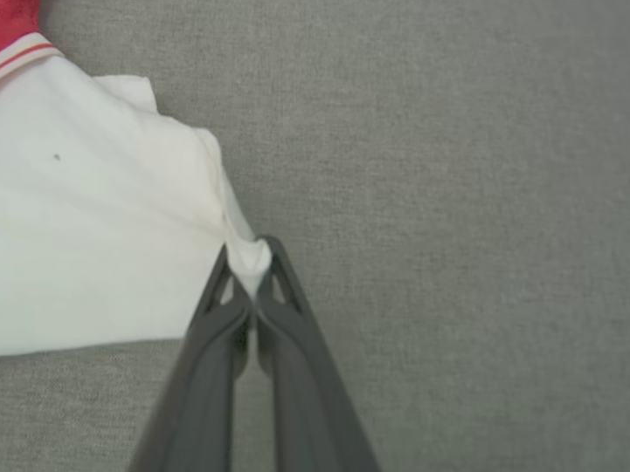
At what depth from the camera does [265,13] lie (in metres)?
0.225

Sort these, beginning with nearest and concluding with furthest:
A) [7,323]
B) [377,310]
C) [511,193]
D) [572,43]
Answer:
[7,323] → [377,310] → [511,193] → [572,43]

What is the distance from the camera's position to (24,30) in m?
0.183

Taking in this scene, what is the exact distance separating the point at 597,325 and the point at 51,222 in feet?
0.759

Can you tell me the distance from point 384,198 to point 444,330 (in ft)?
0.202

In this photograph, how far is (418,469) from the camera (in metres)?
0.174

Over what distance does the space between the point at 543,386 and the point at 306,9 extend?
0.698 feet

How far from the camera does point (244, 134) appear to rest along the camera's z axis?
0.198m

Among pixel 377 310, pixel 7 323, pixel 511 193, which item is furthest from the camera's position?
pixel 511 193

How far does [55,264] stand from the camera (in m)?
0.148

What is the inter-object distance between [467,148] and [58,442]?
22.0 cm

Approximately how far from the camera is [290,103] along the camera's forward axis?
20.8 centimetres

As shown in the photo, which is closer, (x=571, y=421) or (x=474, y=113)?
(x=571, y=421)

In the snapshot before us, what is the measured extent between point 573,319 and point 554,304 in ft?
0.033

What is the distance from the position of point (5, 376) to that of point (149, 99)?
0.127 m

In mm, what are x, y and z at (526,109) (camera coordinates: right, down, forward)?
(107, -65, 235)

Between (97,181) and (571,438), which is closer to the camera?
(97,181)

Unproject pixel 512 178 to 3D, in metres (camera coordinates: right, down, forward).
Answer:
(0.092, -0.028, 0.219)

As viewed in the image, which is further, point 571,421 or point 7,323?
point 571,421

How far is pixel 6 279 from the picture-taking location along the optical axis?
14.3 cm

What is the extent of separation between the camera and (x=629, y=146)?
0.242m

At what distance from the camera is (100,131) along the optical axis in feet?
0.515

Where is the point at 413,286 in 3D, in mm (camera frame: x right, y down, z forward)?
(41, 21, 192)
